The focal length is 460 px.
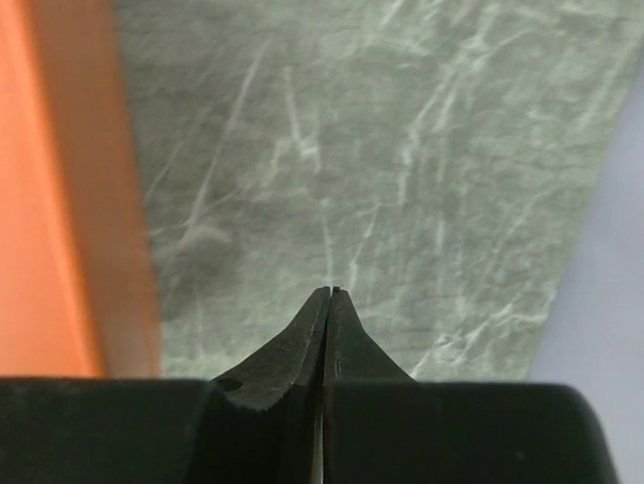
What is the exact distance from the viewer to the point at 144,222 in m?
0.23

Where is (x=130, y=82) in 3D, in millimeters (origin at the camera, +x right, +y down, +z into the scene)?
(-86, -72, 212)

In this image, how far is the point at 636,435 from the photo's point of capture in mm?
286

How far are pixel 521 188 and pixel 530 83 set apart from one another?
0.06 m

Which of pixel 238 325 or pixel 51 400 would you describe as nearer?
pixel 51 400

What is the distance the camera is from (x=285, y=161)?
0.795 feet

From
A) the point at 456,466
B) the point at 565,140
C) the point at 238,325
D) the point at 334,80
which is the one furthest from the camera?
the point at 565,140

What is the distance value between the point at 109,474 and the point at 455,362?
0.31m

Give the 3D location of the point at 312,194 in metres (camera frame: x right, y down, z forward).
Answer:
(-0.005, -0.026, 0.251)

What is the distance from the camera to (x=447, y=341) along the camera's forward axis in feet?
1.01

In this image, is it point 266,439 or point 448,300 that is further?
point 448,300

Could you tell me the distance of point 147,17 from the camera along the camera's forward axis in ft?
0.68

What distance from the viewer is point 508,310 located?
1.037ft

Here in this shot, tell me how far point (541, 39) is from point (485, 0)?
0.150 feet

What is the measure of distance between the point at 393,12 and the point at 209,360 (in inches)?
8.33

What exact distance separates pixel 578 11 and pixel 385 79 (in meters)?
0.14

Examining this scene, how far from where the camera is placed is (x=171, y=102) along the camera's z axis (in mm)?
219

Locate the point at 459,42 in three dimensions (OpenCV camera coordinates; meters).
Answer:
(0.077, -0.111, 0.253)

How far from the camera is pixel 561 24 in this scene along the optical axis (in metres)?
0.27

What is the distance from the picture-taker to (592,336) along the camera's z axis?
0.32 meters

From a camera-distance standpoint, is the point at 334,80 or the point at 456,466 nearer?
the point at 456,466

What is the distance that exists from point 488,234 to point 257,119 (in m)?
0.16

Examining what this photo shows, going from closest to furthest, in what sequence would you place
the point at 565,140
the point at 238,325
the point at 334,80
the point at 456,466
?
the point at 456,466
the point at 334,80
the point at 238,325
the point at 565,140
